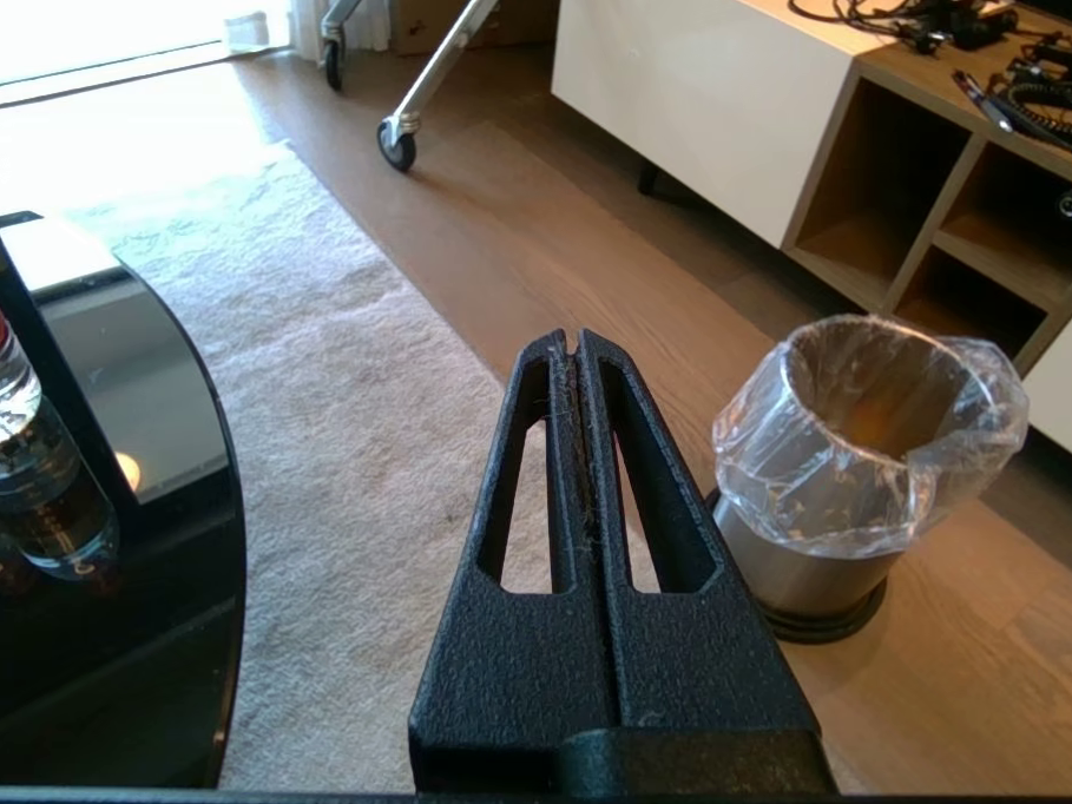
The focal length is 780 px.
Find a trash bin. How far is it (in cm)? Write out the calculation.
Pixel: (860, 456)
Edge pixels: (754, 372), (928, 528)
Apparent size = sqrt((928 - 754)^2 + (528 - 372)^2) = 234 px
Actual size ≈ 21.3 cm
Distance = focal length * actual size / apparent size = 780 * 21.3 / 234 = 71.0 cm
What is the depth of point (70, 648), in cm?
34.3
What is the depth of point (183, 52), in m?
1.781
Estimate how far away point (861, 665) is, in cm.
86.0
